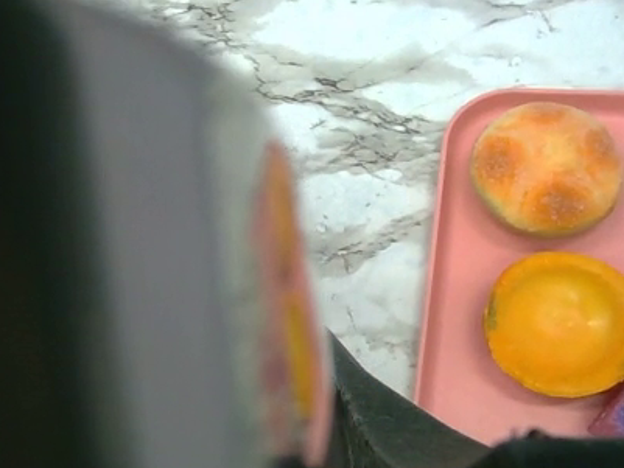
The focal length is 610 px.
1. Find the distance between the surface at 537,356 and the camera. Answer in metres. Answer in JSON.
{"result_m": 0.261}
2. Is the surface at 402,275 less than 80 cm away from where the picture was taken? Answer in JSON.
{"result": true}
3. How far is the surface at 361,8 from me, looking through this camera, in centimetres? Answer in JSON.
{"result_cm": 38.1}
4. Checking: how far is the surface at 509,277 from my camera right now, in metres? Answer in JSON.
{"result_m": 0.273}
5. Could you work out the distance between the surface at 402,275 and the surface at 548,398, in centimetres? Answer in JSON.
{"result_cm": 8.7}
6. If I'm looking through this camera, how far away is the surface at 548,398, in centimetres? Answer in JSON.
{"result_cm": 27.6}
